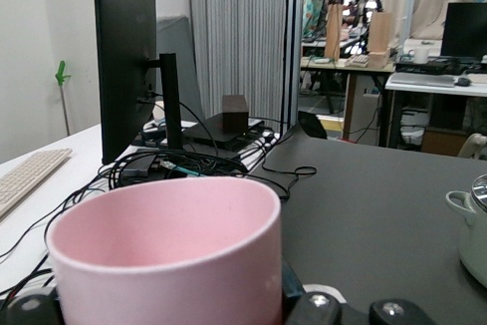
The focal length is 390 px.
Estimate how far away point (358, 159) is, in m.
1.12
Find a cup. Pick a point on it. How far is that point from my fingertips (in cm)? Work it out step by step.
Where the fingertips would meet: at (186, 277), depth ≈ 16.4 cm
Cup: at (199, 289), depth ≈ 9.1 cm
Forward = object depth - fingertip depth = 9.1 - 16.4 = -7.3 cm
Right of the fingertips ≈ 0.8 cm
Down from the fingertips ≈ -2.5 cm
Distance = sqrt(forward^2 + right^2 + down^2) = sqrt((-7.3)^2 + 0.8^2 + (-2.5)^2) = 7.8 cm
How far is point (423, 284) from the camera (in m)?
0.62
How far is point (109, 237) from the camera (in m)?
0.14
